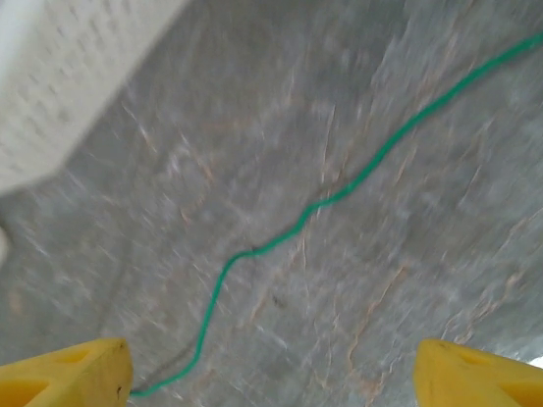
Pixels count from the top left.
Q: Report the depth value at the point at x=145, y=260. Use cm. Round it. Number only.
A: 24
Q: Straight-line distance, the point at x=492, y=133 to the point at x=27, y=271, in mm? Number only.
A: 326
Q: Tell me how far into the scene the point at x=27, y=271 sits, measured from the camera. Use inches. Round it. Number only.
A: 12
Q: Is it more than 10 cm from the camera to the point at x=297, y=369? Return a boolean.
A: True
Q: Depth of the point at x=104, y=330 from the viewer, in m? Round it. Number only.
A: 0.27
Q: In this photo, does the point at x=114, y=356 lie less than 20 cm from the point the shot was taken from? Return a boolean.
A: True
